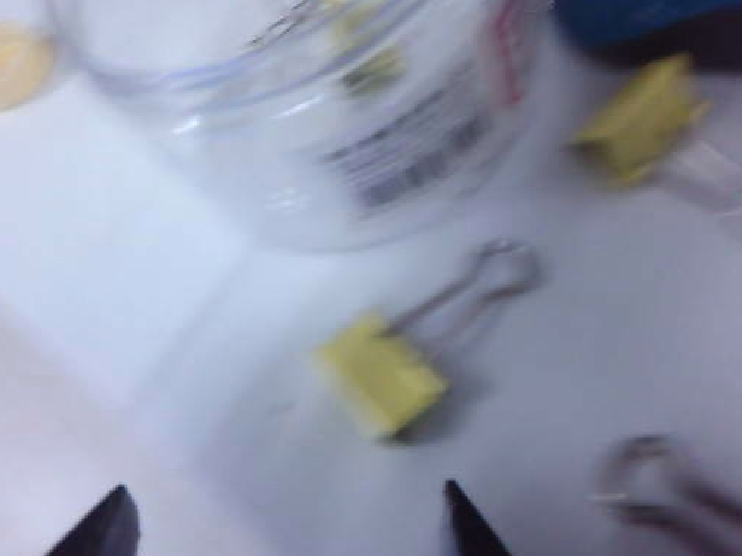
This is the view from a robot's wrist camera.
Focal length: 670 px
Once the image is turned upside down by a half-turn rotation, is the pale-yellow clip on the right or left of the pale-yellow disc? left
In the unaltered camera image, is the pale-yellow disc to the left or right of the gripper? left
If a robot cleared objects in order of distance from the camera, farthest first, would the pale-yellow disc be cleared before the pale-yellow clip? yes
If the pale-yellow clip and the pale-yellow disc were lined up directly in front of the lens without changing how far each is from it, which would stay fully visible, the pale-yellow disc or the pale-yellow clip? the pale-yellow clip
